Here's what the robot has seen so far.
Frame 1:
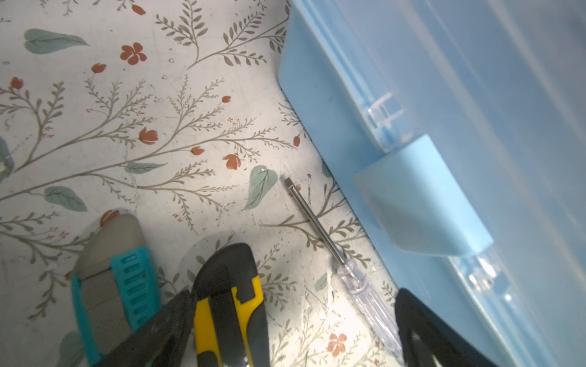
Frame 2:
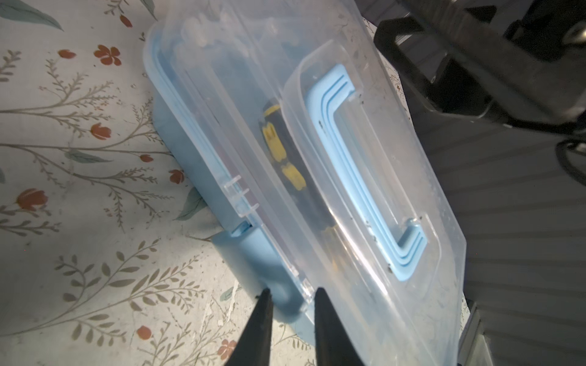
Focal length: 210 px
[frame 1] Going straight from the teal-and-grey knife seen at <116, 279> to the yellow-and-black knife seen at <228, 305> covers 5.8 centimetres.
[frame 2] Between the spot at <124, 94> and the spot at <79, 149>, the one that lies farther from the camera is the spot at <124, 94>.
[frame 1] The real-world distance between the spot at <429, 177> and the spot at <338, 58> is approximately 6.4 centimetres.
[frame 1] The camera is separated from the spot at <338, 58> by 9.8 centimetres.
